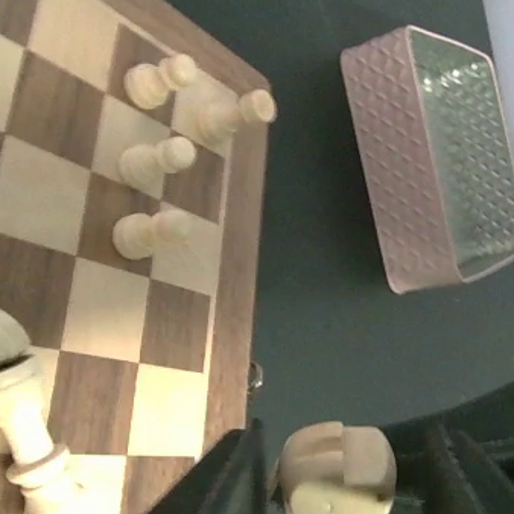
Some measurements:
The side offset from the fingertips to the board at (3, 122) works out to 105 mm left.
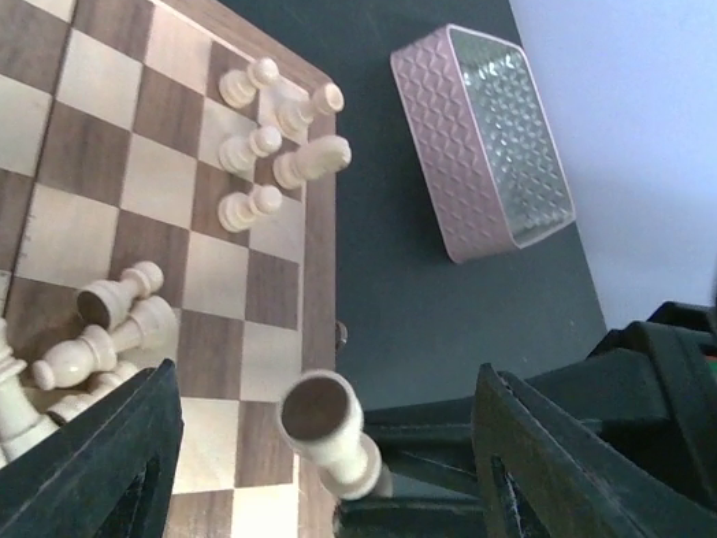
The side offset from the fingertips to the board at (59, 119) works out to 91 mm left.
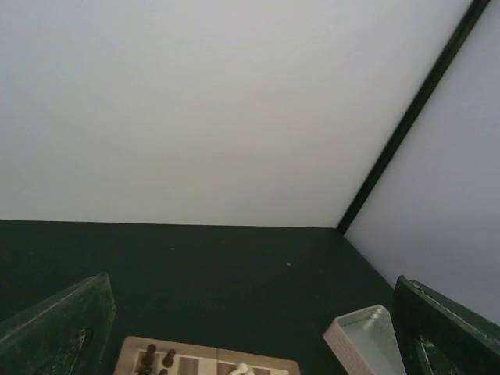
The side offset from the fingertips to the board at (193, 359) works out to 91 mm left.
